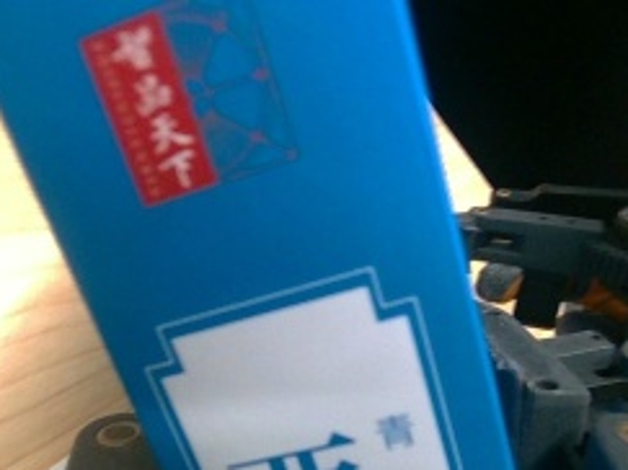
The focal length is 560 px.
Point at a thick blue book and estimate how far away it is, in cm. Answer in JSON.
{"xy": [220, 120], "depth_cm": 4.6}
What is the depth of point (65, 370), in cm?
16.0
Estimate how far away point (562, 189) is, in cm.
22.4
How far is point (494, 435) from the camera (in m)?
0.056
